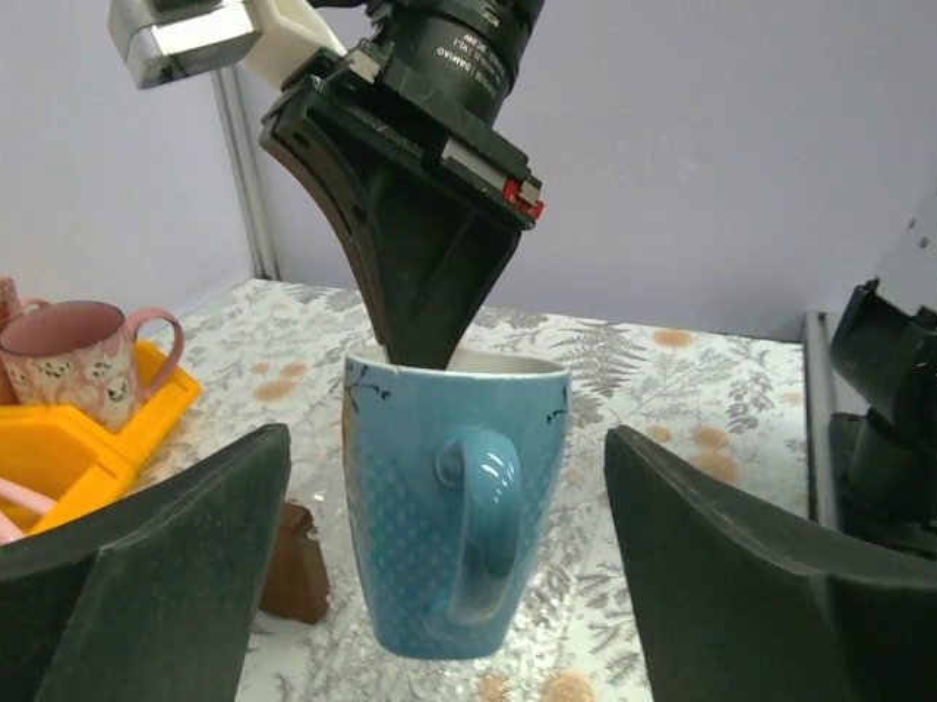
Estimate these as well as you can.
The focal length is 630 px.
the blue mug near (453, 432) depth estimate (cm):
19.1
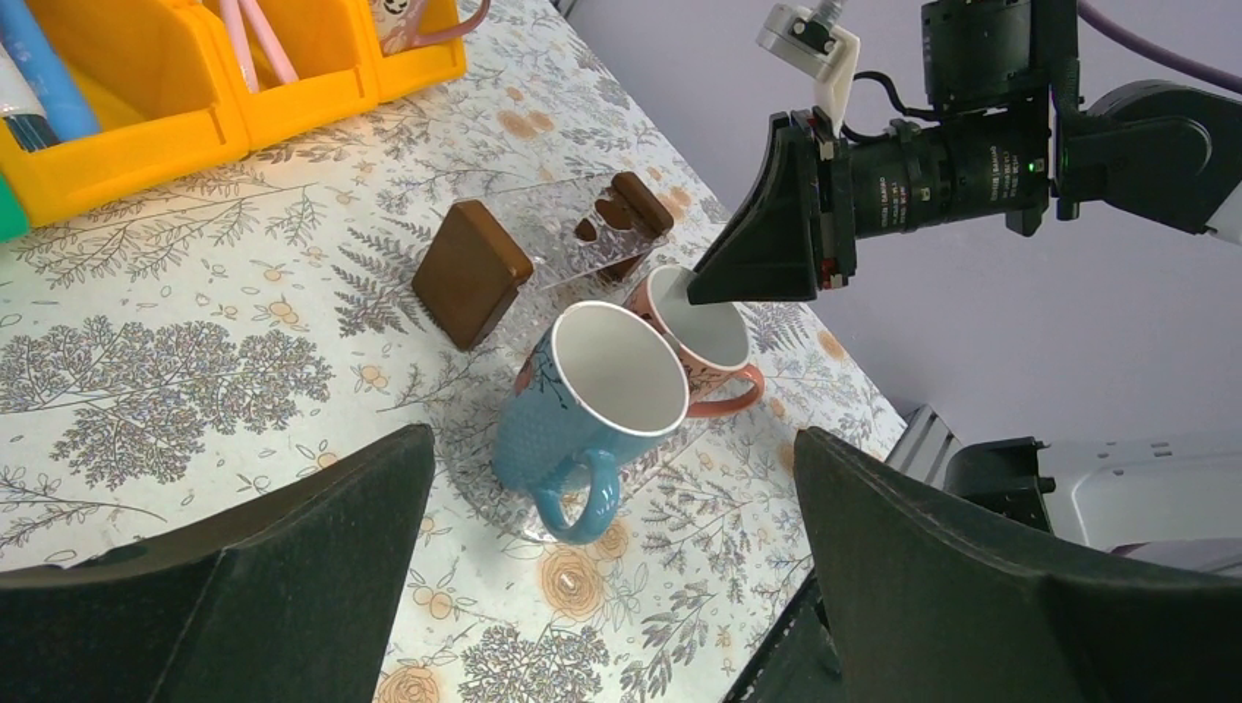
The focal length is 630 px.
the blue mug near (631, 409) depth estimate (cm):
35.1
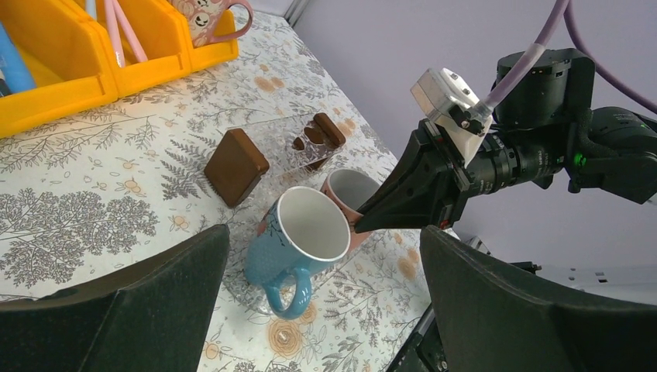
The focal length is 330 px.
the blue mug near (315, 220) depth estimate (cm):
35.5
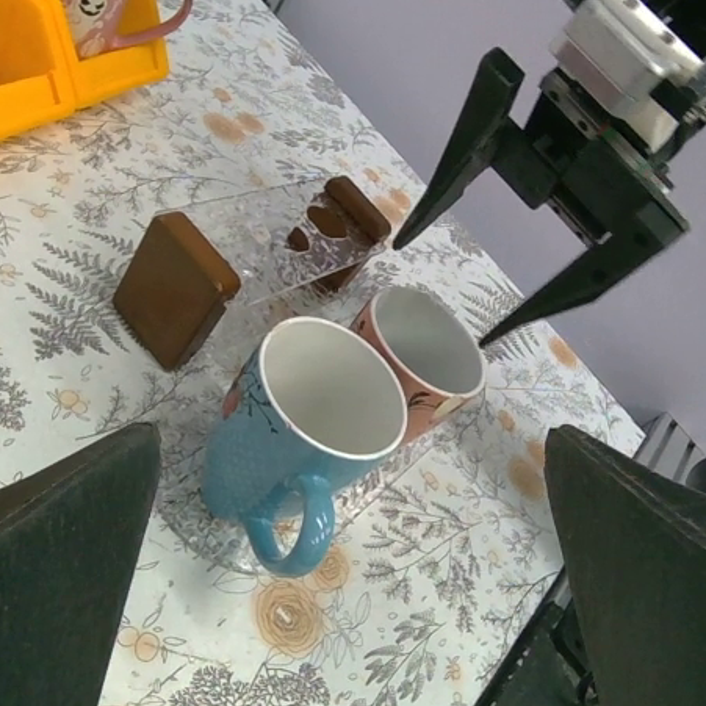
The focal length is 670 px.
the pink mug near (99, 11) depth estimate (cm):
46.9
